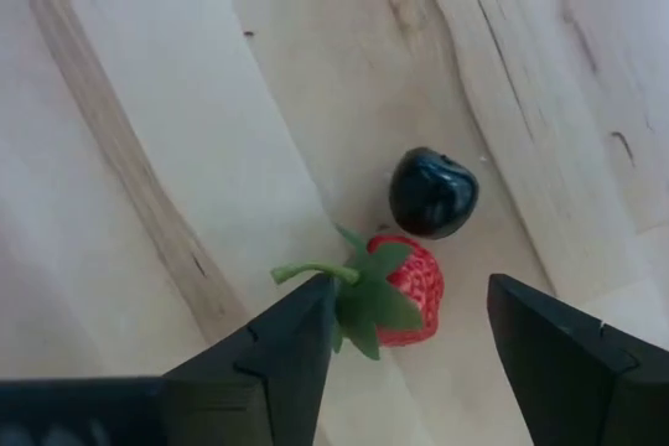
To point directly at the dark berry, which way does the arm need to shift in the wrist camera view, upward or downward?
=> Up.
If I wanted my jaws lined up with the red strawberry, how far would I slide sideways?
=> 0.5 centimetres to the left.
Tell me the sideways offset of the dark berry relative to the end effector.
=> 0.3 centimetres to the right.
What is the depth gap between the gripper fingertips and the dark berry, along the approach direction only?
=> 0.7 centimetres.
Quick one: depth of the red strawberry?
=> 11.0 centimetres.
